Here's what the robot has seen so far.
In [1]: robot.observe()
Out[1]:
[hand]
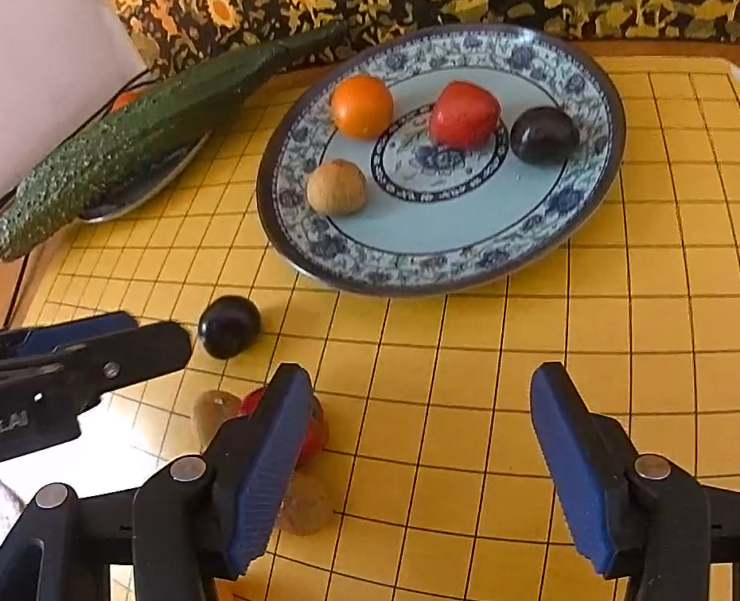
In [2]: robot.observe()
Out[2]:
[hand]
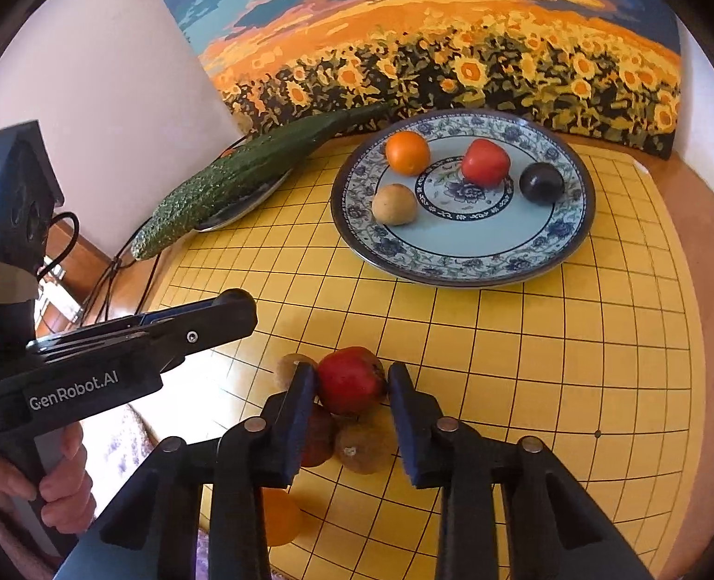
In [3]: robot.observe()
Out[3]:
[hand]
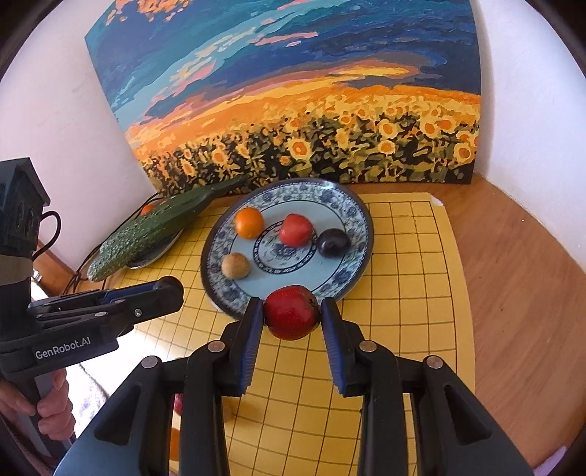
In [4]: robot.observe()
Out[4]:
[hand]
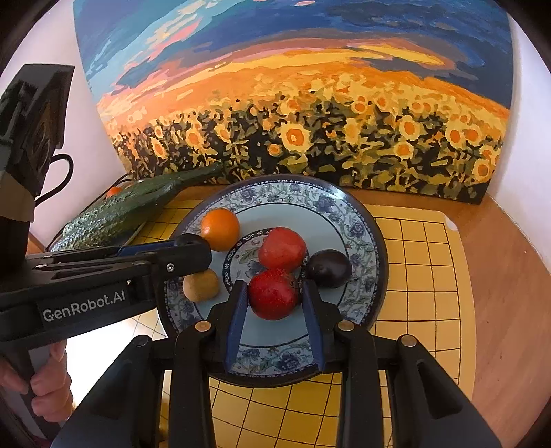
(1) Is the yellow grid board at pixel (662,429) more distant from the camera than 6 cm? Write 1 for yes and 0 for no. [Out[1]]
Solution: 1
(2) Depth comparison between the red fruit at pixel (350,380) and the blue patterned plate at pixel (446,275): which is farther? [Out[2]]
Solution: The blue patterned plate.
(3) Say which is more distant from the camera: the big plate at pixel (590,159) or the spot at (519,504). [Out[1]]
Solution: The big plate at pixel (590,159).
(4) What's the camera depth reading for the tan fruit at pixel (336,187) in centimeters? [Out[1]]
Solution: Roughly 20.7 cm.
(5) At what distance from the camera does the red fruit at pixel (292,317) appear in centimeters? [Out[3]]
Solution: Roughly 10.9 cm.
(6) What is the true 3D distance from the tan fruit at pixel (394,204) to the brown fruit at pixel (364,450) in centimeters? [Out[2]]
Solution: Roughly 12.7 cm.
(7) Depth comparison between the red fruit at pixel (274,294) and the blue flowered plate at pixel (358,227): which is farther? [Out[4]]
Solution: The blue flowered plate.
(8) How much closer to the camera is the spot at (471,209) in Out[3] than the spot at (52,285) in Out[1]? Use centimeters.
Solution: 10.6 cm.
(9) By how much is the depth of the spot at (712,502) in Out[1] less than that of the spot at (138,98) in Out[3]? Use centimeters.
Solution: 14.5 cm.
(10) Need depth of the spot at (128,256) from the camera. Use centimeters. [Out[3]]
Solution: Roughly 25.2 cm.
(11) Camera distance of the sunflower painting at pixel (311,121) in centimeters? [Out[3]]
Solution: Roughly 21.8 cm.
